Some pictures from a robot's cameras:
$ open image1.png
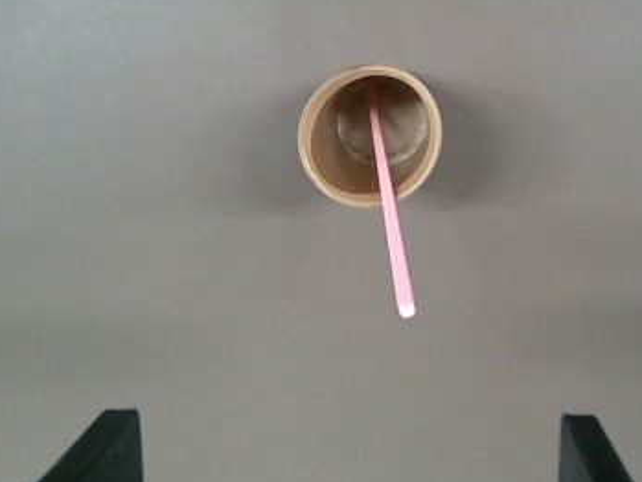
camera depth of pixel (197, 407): 0.595 m
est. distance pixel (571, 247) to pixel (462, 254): 0.082 m
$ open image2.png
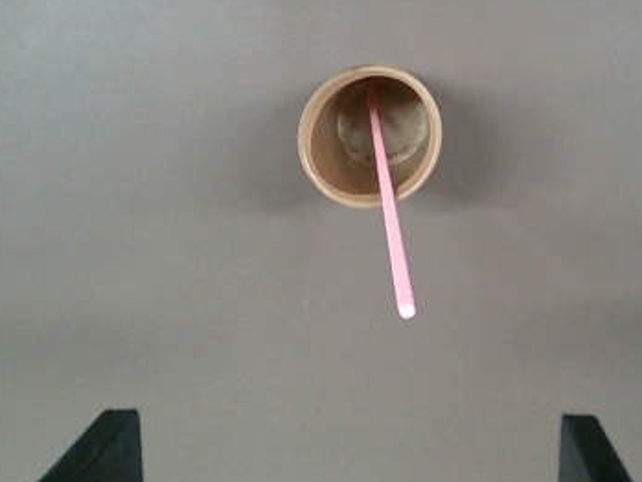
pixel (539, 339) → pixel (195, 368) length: 0.270 m
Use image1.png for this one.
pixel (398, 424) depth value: 0.575 m
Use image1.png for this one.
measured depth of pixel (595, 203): 0.510 m
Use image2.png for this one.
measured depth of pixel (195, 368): 0.587 m
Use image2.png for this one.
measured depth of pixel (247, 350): 0.577 m
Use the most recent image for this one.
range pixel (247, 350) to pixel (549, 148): 0.280 m
